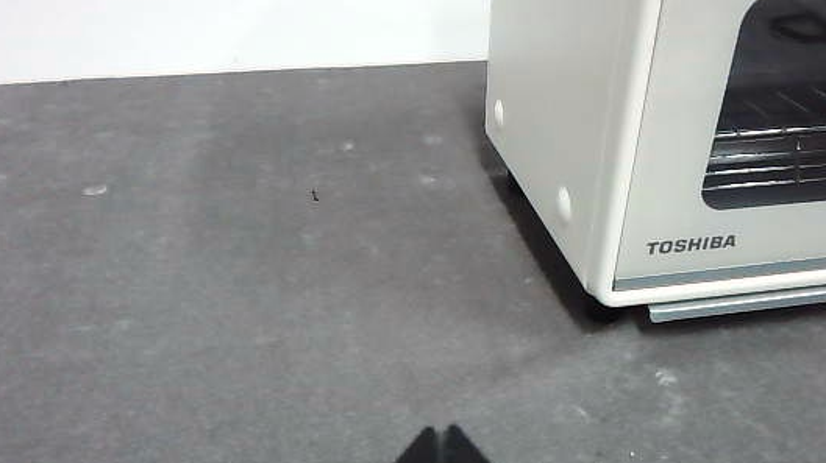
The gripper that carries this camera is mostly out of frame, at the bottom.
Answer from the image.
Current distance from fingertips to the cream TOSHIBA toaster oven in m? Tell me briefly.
The gap is 0.201 m.
